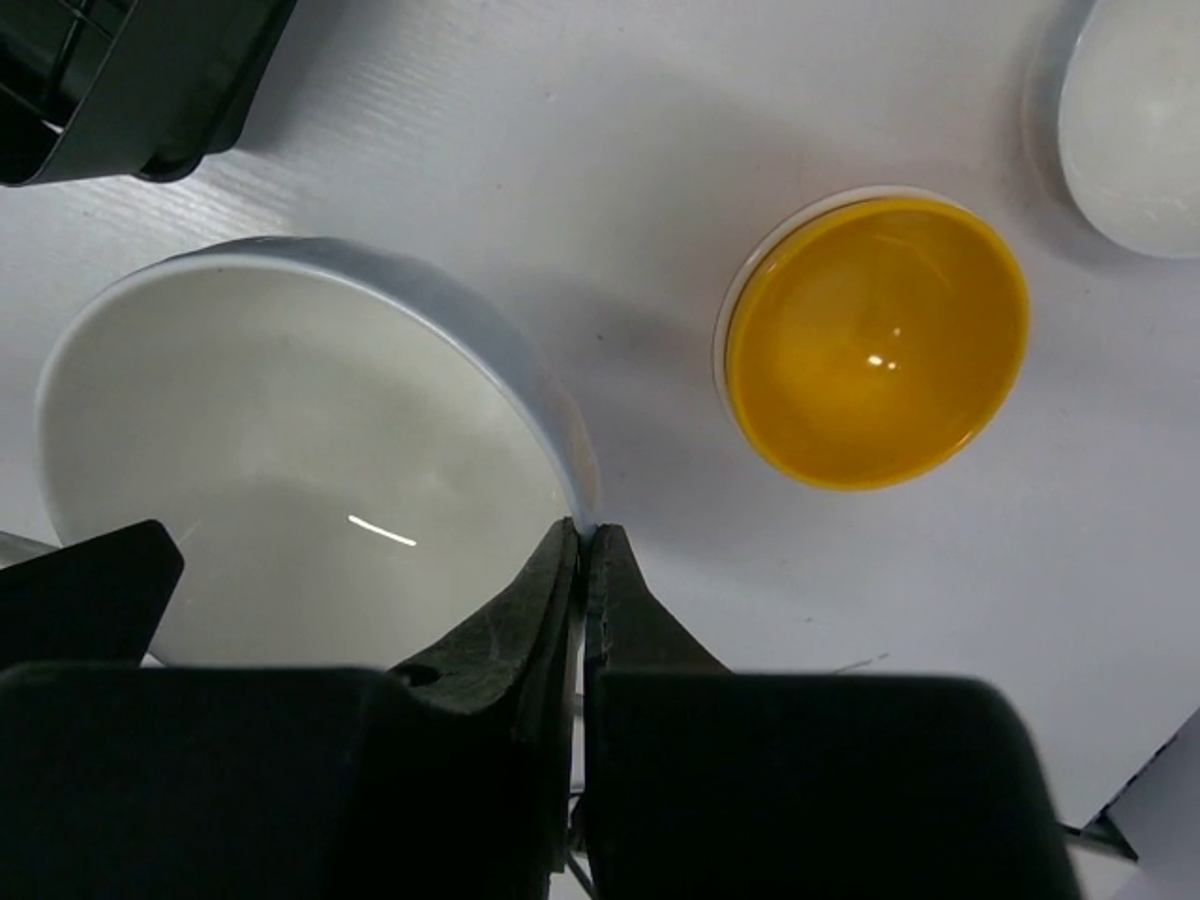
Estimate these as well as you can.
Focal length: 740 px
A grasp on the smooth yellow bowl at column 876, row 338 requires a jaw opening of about four inches.
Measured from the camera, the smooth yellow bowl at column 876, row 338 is twelve inches away.
